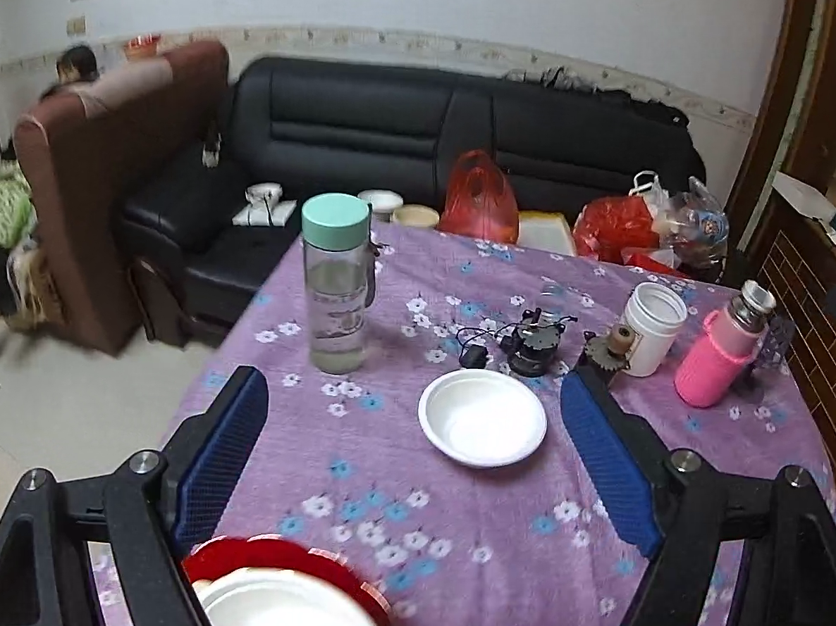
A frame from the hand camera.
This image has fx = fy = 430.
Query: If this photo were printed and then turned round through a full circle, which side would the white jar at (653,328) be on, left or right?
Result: Right
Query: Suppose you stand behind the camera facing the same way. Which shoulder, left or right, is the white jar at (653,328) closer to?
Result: Right
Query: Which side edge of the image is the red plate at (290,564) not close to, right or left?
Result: Right
